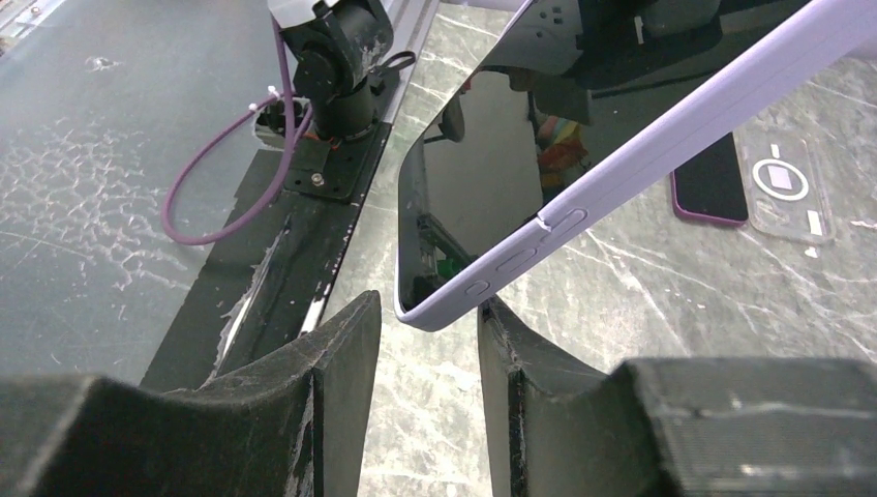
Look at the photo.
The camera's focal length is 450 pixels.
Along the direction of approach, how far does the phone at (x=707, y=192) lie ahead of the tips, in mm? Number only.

252

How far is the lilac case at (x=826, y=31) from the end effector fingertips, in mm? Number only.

116

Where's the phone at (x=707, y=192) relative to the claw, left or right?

right

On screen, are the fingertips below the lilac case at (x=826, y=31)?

yes

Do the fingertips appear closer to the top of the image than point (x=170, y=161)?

no

